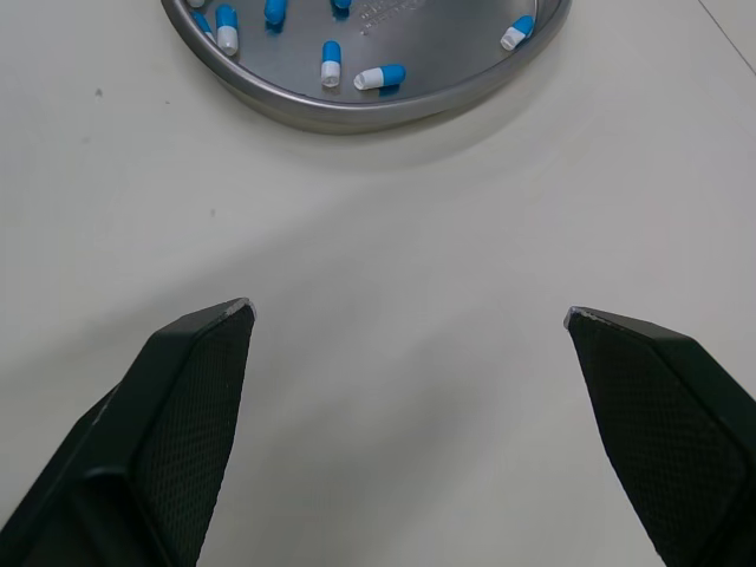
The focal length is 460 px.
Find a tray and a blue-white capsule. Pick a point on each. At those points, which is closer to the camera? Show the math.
Tray: pixel (444, 40), depth ~ 20.4 cm
Blue-white capsule: pixel (332, 50), depth ~ 18.2 cm
Compare the depths: 18.2 < 20.4
Answer: blue-white capsule
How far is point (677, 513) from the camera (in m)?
0.067
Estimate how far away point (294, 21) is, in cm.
18.6
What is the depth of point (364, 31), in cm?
19.4
